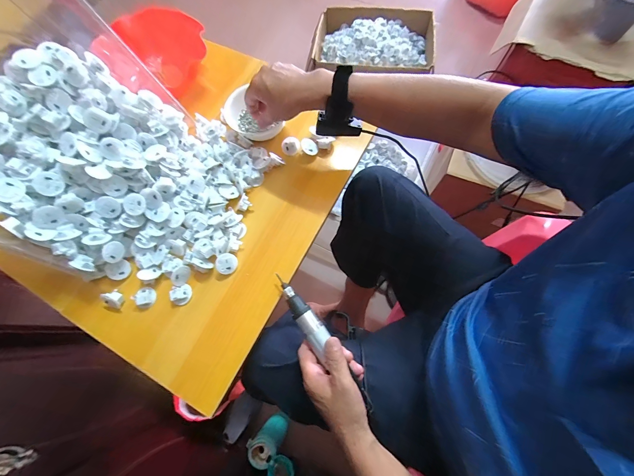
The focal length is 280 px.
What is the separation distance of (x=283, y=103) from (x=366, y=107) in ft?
0.399

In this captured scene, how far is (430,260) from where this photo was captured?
53.2 cm

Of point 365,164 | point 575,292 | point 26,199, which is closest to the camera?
point 575,292

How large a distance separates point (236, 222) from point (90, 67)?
30.5cm

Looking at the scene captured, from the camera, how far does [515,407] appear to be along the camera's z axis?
243mm

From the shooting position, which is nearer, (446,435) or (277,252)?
(446,435)

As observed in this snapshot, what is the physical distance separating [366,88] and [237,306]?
0.364 m

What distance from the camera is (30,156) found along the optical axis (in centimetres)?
38.1

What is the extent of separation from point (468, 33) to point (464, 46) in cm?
5.8

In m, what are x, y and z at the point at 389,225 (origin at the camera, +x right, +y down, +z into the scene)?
(0.140, -0.023, 0.554)

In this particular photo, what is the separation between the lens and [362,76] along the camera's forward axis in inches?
14.97

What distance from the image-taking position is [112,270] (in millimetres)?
449

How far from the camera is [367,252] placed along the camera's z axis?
0.602 metres

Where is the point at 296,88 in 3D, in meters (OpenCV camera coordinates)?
(-0.029, -0.209, 0.398)

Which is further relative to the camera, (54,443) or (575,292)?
(54,443)

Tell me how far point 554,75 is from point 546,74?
0.015 m

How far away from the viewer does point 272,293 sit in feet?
1.474

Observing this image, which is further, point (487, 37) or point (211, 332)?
point (487, 37)

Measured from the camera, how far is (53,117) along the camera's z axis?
388 millimetres

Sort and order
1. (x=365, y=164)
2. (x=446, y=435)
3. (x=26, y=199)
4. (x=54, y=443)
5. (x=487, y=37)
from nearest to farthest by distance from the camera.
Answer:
(x=446, y=435)
(x=26, y=199)
(x=54, y=443)
(x=365, y=164)
(x=487, y=37)

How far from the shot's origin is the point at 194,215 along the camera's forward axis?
0.466 meters

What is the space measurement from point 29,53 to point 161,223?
0.915 feet

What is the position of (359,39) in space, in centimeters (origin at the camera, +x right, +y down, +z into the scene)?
(15.4, -72.9, 104.3)
